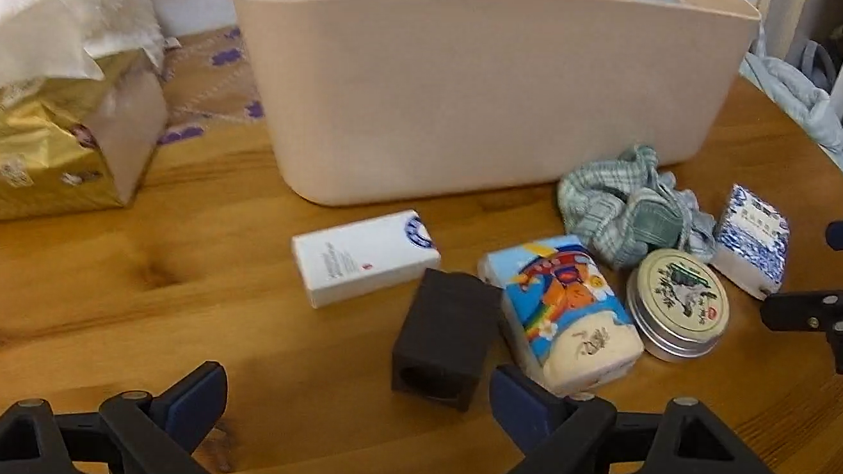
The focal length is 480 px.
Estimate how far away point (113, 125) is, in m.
0.24
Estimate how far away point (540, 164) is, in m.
0.23
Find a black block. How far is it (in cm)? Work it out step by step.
Position in the image: (449, 330)
Endpoints: (423, 397), (470, 275)
Size in the image = sqrt((470 - 423)^2 + (397 - 275)^2) = 131 px
Actual size: about 4.9 cm
Distance = focal length * actual size / size in the image = 480 * 4.9 / 131 = 18.0 cm
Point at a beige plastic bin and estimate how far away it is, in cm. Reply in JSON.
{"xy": [442, 50], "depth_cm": 16.8}
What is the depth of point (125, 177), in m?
0.26
